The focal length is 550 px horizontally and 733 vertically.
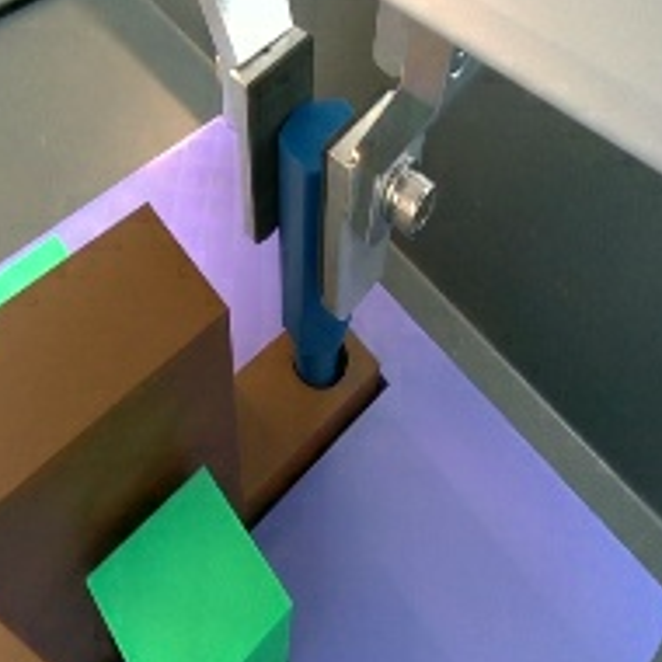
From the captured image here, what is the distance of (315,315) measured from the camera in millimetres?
161

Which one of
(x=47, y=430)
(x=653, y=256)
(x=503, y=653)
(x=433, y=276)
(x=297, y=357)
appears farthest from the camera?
(x=433, y=276)

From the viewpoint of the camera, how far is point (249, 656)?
0.329 feet

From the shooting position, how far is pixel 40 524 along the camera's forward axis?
0.092 m

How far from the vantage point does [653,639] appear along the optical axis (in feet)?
0.532

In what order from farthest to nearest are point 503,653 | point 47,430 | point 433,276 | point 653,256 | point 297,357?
point 433,276 → point 653,256 → point 297,357 → point 503,653 → point 47,430

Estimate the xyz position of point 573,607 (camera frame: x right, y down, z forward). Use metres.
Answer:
(0.071, 0.061, 0.164)

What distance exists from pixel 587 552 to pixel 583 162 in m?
0.118

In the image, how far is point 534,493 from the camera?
0.181m

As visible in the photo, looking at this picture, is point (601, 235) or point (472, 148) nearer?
point (601, 235)

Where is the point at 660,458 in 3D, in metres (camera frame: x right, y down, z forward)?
(0.136, 0.040, 0.236)

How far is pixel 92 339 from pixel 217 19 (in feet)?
0.199

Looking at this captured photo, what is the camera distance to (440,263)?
11.21 inches

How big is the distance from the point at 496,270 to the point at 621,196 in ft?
0.189

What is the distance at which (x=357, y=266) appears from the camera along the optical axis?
133mm

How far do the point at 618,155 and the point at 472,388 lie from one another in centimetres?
9.2

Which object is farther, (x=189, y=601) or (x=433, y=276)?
(x=433, y=276)

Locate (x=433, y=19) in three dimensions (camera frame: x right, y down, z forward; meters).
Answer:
(0.014, -0.032, 0.078)

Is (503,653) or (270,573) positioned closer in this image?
(270,573)

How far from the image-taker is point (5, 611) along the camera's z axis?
3.80 inches

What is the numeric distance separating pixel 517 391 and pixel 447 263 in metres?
0.058

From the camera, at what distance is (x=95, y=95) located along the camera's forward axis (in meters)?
0.340

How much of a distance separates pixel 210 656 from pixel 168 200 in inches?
6.40
